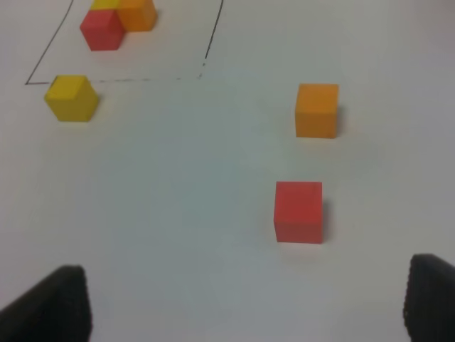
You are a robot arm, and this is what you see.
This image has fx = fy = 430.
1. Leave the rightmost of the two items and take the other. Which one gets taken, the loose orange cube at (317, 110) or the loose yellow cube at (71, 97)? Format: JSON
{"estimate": "the loose yellow cube"}
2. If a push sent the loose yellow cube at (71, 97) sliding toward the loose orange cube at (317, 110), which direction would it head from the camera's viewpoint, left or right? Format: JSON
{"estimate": "right"}
